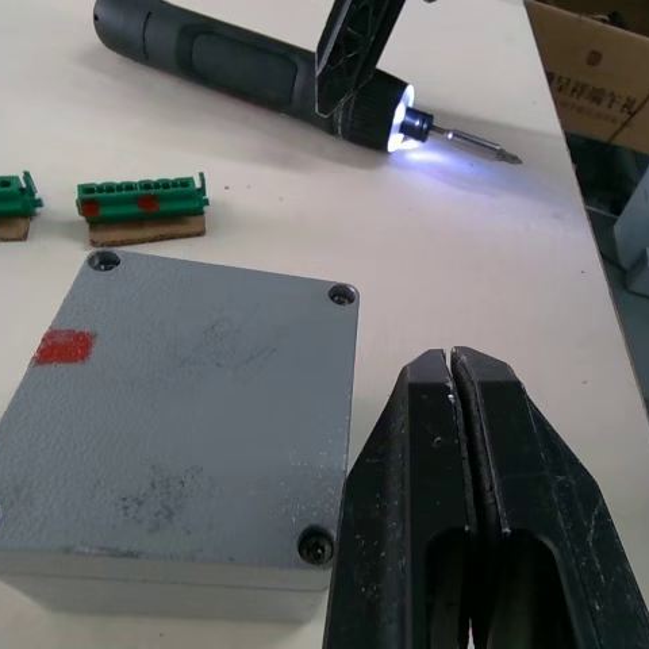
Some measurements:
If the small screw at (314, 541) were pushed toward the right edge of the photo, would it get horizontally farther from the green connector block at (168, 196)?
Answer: yes
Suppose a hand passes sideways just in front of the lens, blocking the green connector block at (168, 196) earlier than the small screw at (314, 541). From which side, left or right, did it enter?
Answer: left
